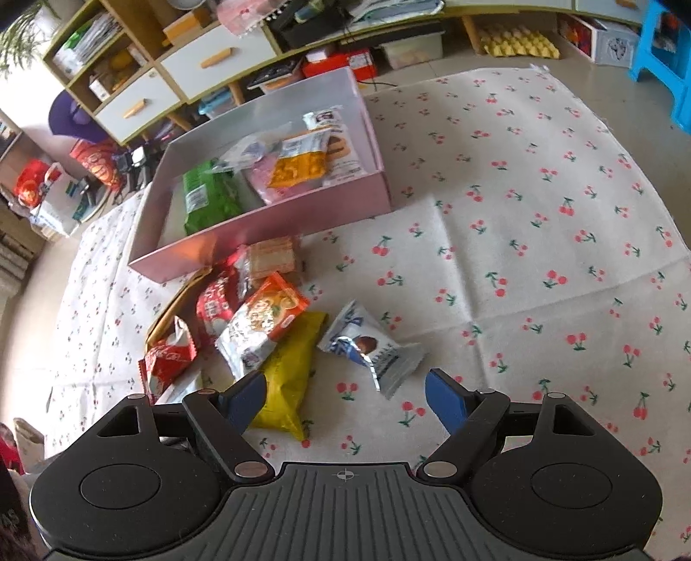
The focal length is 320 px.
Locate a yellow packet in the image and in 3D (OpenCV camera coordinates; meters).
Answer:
[290, 371], at (-0.036, 0.046, 0.198)

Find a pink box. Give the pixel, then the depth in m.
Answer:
(268, 233), 0.254 m

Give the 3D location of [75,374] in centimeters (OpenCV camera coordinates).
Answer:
(-35.9, 10.1, 30.6)

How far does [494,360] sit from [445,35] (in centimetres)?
124.5

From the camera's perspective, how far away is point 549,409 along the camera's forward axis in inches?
2.87

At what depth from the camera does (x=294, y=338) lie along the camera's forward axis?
0.677 feet

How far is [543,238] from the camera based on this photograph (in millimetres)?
198

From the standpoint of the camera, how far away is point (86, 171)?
1191 mm

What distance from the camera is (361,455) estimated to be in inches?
7.10

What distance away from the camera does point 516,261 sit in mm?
199

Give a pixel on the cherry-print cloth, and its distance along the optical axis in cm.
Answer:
(540,237), 19.9 cm

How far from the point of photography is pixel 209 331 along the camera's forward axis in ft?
0.770

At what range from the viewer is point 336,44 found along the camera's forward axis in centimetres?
80.7

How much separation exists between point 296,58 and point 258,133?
850 millimetres

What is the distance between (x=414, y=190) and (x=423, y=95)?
0.152m

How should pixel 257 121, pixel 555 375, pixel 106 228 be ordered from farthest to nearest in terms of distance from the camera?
pixel 106 228 > pixel 257 121 > pixel 555 375

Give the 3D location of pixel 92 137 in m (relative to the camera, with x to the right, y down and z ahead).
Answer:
(-1.103, -0.697, 0.941)

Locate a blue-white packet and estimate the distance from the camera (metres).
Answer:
(372, 345), 0.189 metres

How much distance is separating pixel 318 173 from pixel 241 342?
141 mm

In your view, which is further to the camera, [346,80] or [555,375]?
[346,80]

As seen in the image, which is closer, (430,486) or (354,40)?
(430,486)
